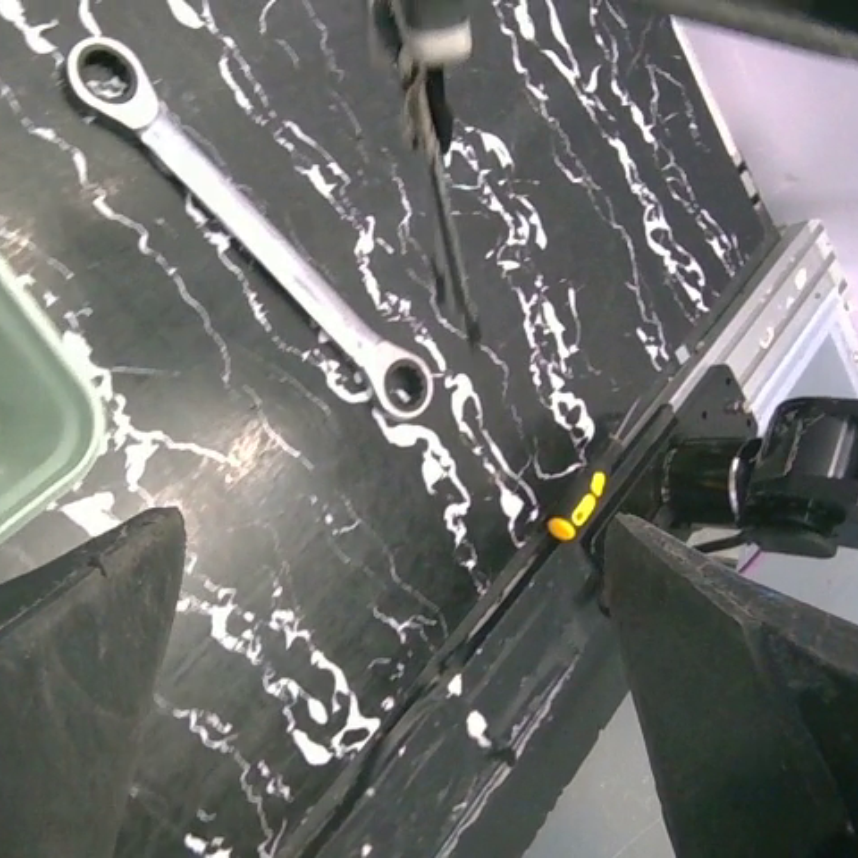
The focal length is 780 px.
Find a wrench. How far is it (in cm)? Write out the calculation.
Pixel: (108, 81)
Edges: (75, 45), (428, 403)
Size in the image = sqrt((428 - 75)^2 + (403 - 45)^2) = 503 px
Actual size ≈ 23.4 cm
Depth = focal length * actual size / size in the image = 780 * 23.4 / 503 = 36.3 cm
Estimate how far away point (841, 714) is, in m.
0.070
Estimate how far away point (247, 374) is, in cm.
37.2
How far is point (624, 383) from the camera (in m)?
0.525
